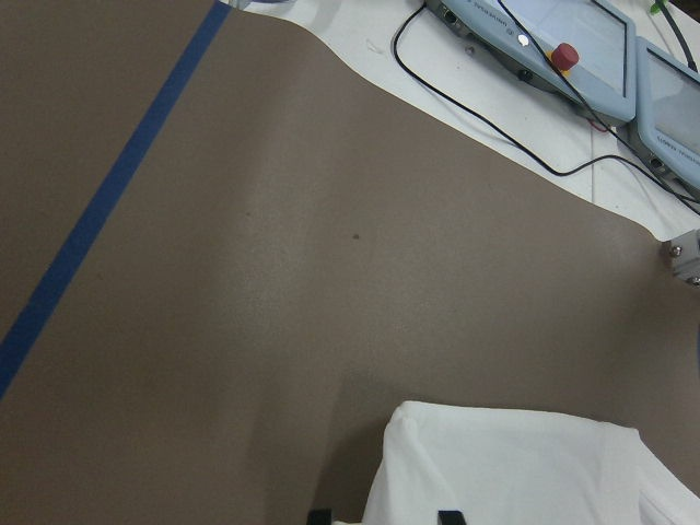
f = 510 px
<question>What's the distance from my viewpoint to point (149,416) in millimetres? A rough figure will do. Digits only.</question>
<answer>204</answer>
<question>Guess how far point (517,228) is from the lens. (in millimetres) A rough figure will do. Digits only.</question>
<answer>340</answer>
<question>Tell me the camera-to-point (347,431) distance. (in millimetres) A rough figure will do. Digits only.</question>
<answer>236</answer>
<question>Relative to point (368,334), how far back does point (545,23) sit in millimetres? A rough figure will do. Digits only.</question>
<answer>350</answer>
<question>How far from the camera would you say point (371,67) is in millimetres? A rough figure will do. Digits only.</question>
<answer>502</answer>
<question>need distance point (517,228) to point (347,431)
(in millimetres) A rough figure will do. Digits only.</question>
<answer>185</answer>
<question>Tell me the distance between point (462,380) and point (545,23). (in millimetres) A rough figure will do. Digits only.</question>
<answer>519</answer>
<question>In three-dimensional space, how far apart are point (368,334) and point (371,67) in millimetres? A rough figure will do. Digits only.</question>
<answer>334</answer>
